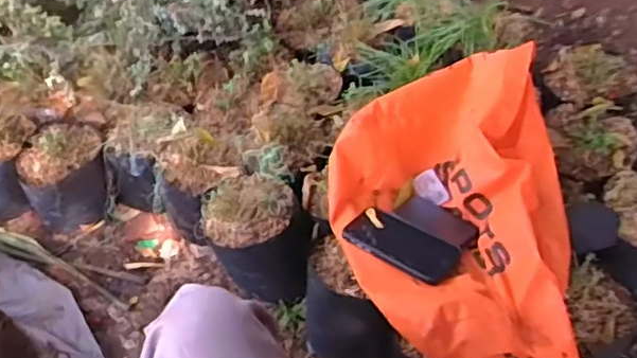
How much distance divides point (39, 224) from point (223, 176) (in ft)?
1.323

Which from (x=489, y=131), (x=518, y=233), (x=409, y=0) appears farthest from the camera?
(x=409, y=0)

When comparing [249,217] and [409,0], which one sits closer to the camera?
[249,217]

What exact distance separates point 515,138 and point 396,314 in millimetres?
326

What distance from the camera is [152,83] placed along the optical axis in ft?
3.863

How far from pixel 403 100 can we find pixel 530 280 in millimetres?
309

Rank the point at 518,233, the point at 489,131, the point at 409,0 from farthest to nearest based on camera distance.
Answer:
the point at 409,0 → the point at 489,131 → the point at 518,233

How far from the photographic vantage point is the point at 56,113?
1.148 m

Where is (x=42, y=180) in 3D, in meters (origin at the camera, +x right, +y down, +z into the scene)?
(-0.464, 0.003, 1.030)

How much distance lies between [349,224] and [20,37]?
72.7cm

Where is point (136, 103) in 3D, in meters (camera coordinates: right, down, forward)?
(-0.332, -0.135, 1.131)

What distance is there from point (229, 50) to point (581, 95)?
2.106ft

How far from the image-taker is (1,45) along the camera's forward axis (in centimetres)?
112.2

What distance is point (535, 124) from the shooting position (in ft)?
2.946

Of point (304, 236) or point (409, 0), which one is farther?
point (409, 0)

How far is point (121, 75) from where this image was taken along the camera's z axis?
1.126m

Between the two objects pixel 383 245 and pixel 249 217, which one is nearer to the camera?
pixel 383 245

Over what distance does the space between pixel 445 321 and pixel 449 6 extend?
69.3cm

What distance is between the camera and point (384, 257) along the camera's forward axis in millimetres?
835

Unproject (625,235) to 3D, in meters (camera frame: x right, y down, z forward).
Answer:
(0.402, 0.077, 0.876)

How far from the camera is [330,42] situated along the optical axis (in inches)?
47.94

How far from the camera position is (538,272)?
2.473 ft

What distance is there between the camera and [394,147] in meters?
0.924
